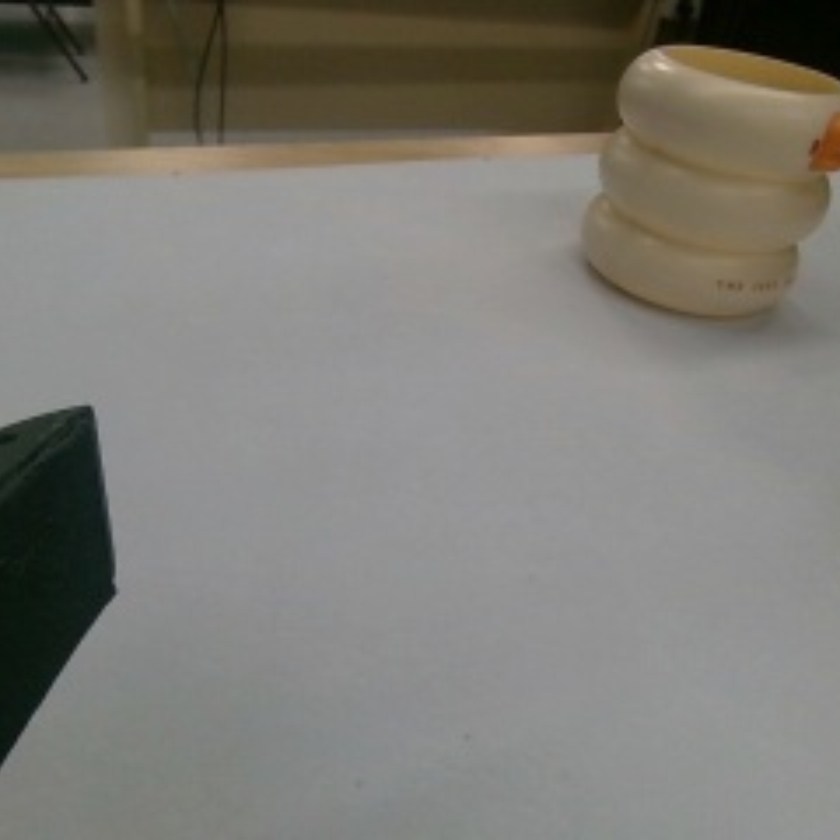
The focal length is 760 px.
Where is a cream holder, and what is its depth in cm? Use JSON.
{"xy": [743, 124], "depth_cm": 29.6}
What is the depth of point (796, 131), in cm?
29.3
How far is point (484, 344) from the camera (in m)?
0.31
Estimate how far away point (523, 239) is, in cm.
39.7
